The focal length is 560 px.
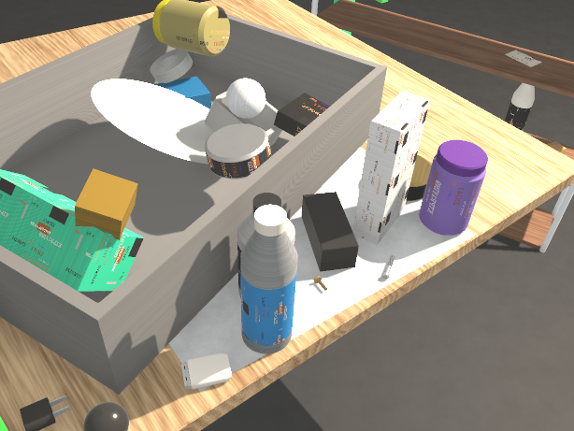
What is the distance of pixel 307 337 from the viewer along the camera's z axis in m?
0.638

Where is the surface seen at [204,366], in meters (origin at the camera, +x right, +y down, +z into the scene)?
(-0.085, 0.156, 0.590)

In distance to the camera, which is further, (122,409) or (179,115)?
(179,115)

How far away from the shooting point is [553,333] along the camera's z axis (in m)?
1.446

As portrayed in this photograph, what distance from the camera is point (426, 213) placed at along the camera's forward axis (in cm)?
76.5

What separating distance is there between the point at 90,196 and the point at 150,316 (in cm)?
13.8

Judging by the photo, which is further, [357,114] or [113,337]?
[357,114]

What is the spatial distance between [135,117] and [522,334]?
1.134 meters

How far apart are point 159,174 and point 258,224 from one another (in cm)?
37.1

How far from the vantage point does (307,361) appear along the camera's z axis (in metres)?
1.359

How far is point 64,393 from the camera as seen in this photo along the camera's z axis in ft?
1.895

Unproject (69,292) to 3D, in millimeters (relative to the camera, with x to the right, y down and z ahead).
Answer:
(-195, 69, 520)

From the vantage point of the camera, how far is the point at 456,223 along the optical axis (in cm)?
75.1

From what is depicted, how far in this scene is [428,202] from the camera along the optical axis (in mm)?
754

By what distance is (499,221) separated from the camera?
2.631ft

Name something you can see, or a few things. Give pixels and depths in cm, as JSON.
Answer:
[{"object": "can", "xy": [236, 150], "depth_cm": 72.7}, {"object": "bottle", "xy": [268, 282], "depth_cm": 54.1}, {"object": "block", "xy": [106, 203], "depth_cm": 59.0}, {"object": "box", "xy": [389, 165], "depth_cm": 66.7}]

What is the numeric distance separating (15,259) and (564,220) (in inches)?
66.94

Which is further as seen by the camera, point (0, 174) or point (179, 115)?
point (179, 115)
